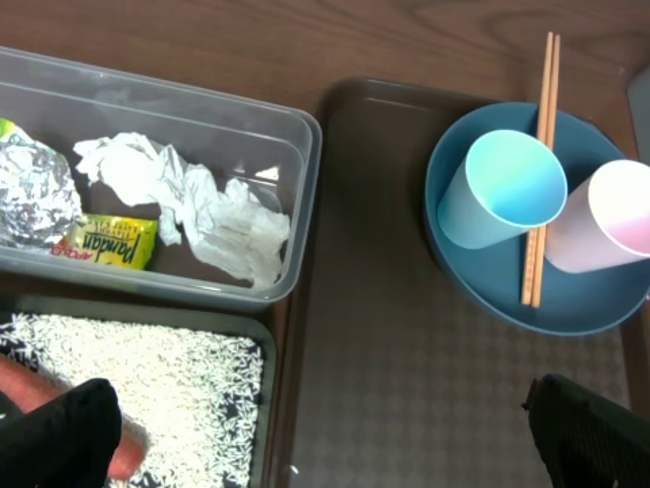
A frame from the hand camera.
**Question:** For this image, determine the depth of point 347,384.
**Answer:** 33.3cm.

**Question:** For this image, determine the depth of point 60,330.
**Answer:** 31.5cm.

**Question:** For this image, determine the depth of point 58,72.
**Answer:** 28.5cm.

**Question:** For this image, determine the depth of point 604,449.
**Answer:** 7.3cm.

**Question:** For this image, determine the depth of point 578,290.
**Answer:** 37.3cm.

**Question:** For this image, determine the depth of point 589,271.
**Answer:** 37.8cm.

